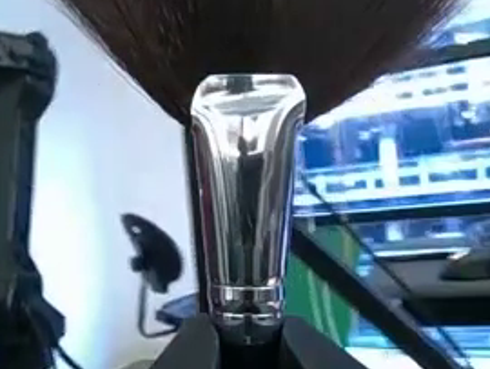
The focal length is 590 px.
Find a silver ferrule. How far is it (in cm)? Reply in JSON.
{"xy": [244, 184], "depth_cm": 9.1}
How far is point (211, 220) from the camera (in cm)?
9.4
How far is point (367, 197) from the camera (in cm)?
335.2
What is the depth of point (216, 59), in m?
0.100
